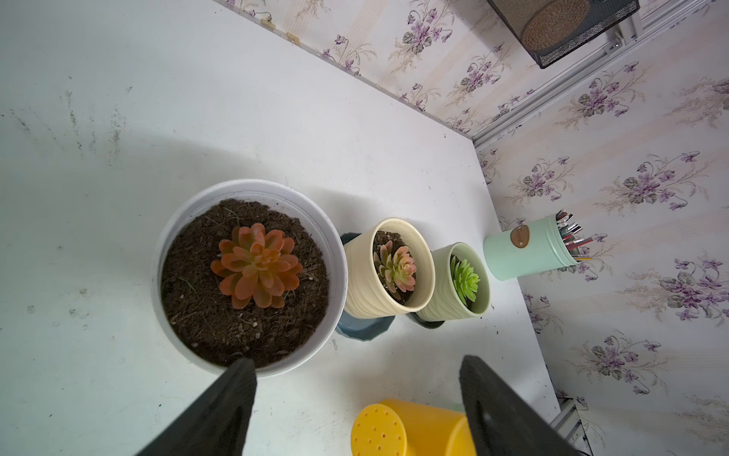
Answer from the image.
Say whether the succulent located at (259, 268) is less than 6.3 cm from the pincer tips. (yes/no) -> No
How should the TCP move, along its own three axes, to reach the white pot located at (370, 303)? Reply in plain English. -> The fingertips will meet the white pot located at (370, 303) after a gripper-frame move of 1.2 cm to the right, 11.2 cm down and 15.3 cm forward.
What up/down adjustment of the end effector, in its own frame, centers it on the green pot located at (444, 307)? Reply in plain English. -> The gripper's vertical error to the green pot located at (444, 307), expressed in its own frame, is 17.1 cm down.
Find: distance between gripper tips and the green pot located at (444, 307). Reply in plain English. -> Around 29.5 cm to the green pot located at (444, 307).
